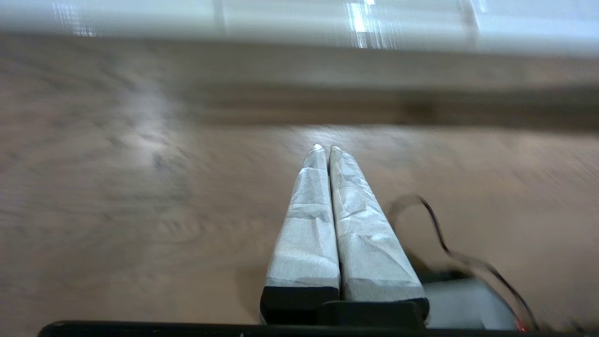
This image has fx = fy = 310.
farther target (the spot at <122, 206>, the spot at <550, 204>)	The spot at <550, 204>.
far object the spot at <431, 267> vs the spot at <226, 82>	The spot at <431, 267>.
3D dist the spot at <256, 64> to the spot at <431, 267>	70.1 centimetres.
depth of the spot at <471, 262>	86.1 centimetres.
